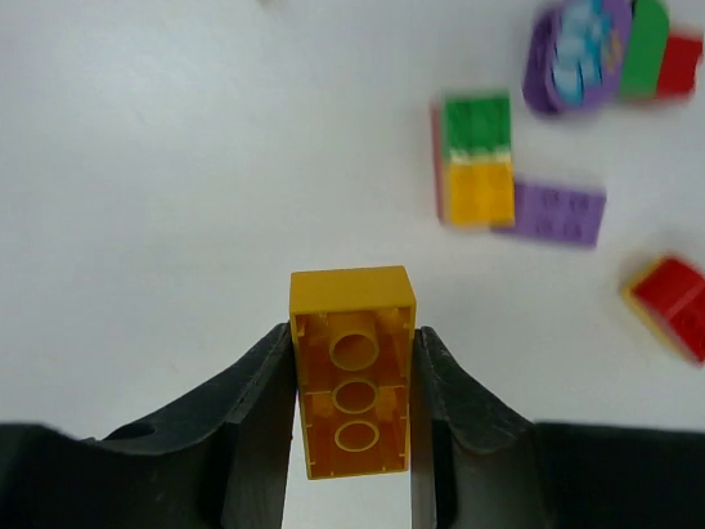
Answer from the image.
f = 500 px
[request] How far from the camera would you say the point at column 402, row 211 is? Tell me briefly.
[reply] I'd say 28.4 centimeters.
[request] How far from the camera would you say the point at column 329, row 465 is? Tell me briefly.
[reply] I'd say 13.8 centimeters.
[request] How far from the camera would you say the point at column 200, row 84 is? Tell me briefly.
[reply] I'd say 26.6 centimeters.
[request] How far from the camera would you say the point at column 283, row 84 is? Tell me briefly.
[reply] I'd say 26.9 centimeters.
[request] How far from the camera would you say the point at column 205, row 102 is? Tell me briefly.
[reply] I'd say 26.8 centimeters.
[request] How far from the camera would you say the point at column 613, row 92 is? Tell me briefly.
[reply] I'd say 24.7 centimeters.
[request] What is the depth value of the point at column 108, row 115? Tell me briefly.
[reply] About 26.7 centimeters from the camera.
